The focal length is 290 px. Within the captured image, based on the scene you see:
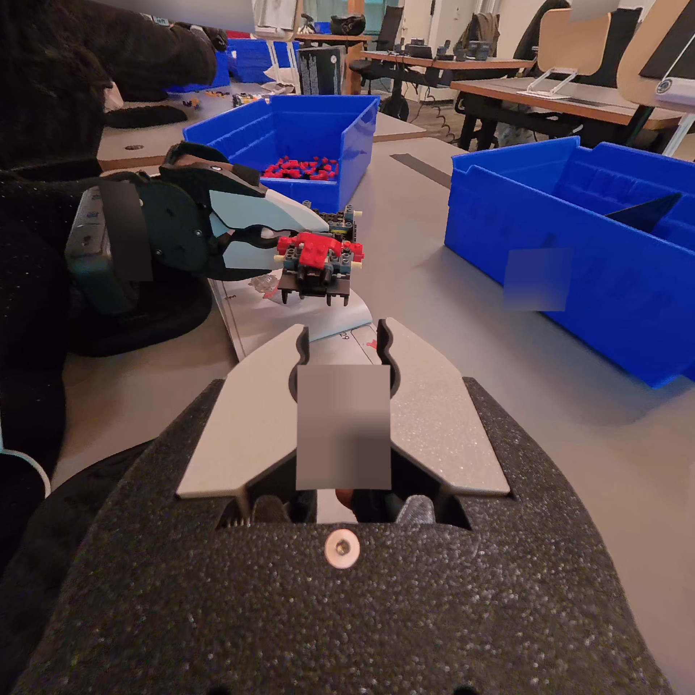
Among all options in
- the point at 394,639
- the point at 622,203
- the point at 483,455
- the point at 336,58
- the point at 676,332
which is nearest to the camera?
the point at 394,639

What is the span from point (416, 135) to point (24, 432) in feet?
3.019

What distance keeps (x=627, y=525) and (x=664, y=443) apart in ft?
0.265

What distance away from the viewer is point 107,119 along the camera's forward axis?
2.195ft

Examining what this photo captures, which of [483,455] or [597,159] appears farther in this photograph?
[597,159]

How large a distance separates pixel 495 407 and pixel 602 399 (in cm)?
22.7

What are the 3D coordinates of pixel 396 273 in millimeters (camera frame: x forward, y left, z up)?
(347, -59, 88)

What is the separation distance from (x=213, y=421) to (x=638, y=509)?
25.4 centimetres

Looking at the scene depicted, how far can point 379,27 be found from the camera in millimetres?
4707

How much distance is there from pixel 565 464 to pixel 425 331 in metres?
0.147

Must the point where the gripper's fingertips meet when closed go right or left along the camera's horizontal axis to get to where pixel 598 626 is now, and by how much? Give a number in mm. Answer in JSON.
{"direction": "right", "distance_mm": 39}

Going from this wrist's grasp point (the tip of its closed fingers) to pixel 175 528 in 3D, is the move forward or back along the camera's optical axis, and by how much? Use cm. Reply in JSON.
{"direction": "back", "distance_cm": 8.8}

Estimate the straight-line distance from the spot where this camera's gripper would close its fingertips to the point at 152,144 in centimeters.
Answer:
75.7

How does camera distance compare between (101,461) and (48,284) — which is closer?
(101,461)

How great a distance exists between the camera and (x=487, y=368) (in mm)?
255

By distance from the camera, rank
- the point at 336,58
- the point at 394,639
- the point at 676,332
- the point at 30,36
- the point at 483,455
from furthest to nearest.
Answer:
the point at 336,58 > the point at 30,36 > the point at 676,332 > the point at 483,455 > the point at 394,639

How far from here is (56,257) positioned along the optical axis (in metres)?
0.238

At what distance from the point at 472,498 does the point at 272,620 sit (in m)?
0.042

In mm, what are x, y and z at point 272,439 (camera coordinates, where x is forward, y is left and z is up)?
(73, 19, -23)

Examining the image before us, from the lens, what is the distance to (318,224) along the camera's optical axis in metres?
0.242

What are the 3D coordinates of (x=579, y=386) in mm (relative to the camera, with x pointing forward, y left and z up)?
(244, -194, -33)

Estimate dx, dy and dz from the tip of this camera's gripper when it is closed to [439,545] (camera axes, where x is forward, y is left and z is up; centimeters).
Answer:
(-9.4, -1.7, -4.4)

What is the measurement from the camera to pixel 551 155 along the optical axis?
381 mm

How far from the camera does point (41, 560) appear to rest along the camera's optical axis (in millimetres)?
141

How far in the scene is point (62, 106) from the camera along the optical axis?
1.008 ft

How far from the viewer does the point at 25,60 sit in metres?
0.250

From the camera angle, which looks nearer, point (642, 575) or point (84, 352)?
point (642, 575)
